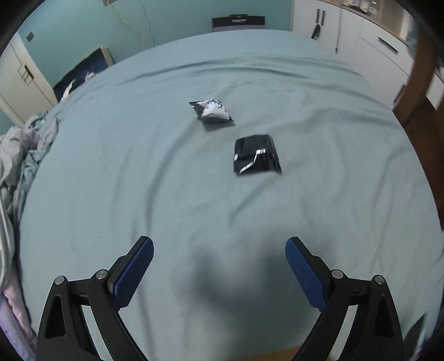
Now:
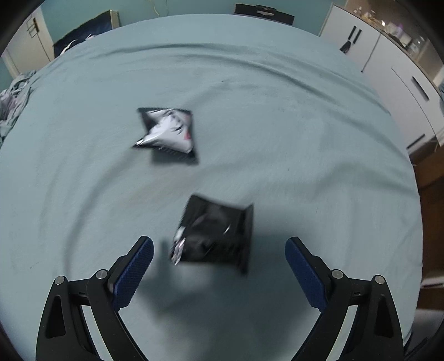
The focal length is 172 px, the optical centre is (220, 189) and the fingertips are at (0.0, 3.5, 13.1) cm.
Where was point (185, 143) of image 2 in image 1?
[226, 113]
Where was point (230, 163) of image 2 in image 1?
[252, 121]
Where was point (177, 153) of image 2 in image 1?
[222, 120]
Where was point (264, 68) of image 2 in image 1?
[254, 68]
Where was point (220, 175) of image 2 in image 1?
[248, 128]
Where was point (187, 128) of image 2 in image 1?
[224, 107]
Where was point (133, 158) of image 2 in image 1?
[193, 131]
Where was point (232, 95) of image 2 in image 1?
[240, 89]
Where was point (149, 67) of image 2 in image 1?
[177, 82]
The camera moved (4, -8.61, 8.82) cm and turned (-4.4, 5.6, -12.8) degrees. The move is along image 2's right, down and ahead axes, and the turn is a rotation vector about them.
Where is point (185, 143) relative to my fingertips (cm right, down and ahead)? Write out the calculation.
In image 1: (226, 113)
Lens distortion: too large to triangulate
Depth by eye ≈ 13.8 cm
Right of the camera ≈ -2.9 cm
Down from the camera ≈ -3.9 cm
From the fingertips = (right, down, depth) - fingertips = (-2.9, -3.9, 13.8) - (0.0, 3.5, 13.1) = (-2.9, -7.4, 0.7) cm
Would closing now pinch that exact spot? no
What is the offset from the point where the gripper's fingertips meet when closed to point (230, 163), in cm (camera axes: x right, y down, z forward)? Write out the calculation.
In image 1: (252, 121)
Lens distortion: too large to triangulate
Depth by eye ≈ 15.0 cm
Right of the camera = (x - centre x) × depth / focal length = (230 - 220) × 15.0 / 172 = 0.9 cm
Down from the camera = (y - centre y) × depth / focal length = (163 - 189) × 15.0 / 172 = -2.3 cm
From the fingertips = (right, down, depth) - fingertips = (0.9, -2.3, 15.0) - (0.0, 3.5, 13.1) = (0.9, -5.8, 1.9) cm
Would closing now pinch that exact spot? no
